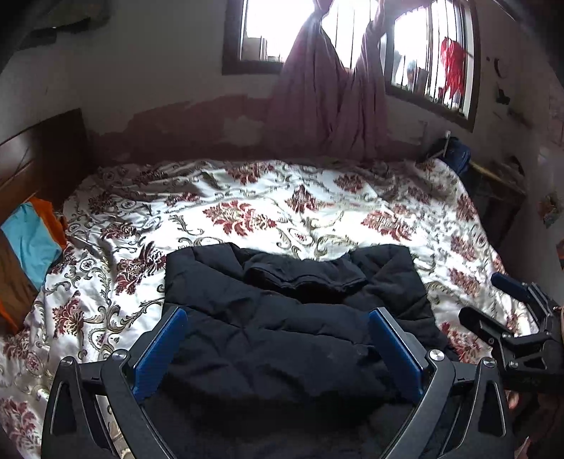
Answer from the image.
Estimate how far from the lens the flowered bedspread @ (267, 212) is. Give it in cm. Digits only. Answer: 62.1
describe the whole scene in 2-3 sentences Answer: A bedroom with a dark puffy jacket laid out on a bed that has a patterned cover. Behind it are barred windows with mauve curtains and a wall with a darker, patchy lower part. Black and blue gripper parts reach in from the bottom and right edges.
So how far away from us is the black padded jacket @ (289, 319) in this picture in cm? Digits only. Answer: 29.5
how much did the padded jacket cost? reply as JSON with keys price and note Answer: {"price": null, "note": "can't tell the price from a photo"}
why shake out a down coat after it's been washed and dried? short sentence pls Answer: Shaking it breaks up clumps so the filling spreads evenly and traps warmth again.
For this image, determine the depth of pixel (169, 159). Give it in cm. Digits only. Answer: 108.3
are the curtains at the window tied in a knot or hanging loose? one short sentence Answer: They're gathered and tied together in the middle.
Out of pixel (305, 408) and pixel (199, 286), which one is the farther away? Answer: pixel (199, 286)
